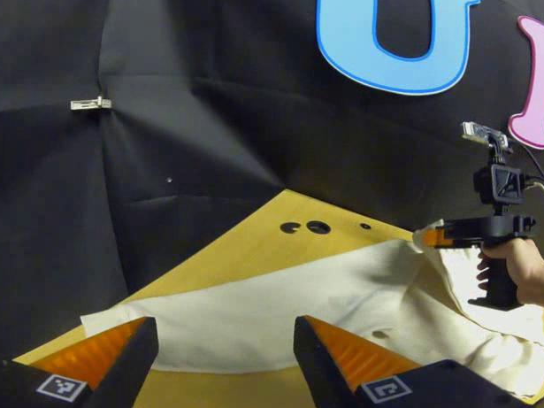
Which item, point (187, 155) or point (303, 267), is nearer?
point (303, 267)

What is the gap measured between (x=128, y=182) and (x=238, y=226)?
0.971ft

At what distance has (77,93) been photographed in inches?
17.83

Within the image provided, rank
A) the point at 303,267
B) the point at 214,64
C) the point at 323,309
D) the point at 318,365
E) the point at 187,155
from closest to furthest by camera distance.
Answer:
the point at 318,365 < the point at 323,309 < the point at 303,267 < the point at 214,64 < the point at 187,155

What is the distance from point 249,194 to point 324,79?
391 millimetres

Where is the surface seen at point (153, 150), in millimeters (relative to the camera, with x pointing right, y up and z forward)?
(-285, 150, 631)

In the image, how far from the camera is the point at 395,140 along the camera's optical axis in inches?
20.79

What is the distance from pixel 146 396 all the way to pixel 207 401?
0.068 m

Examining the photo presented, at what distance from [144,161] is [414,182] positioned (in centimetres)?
63.1

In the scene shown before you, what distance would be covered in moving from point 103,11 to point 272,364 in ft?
2.558

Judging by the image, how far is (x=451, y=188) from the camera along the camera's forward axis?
52.8 centimetres

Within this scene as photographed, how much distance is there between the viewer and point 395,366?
9.2cm

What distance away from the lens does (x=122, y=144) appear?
581 mm

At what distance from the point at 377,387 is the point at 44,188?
64.9 cm

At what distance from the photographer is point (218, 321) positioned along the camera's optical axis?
1.135ft

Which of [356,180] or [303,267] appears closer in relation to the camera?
[303,267]

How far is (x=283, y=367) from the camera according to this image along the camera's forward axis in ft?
0.955

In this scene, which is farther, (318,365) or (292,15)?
(292,15)

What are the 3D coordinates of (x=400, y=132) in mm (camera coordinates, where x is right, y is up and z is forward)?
(262, 158, 511)

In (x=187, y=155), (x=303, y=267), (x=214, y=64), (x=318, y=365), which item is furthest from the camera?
(x=187, y=155)

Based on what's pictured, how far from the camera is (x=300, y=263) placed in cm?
50.5

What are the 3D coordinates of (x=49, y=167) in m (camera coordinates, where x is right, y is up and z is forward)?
(-0.461, 0.085, 0.452)

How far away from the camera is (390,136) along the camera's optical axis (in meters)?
0.528
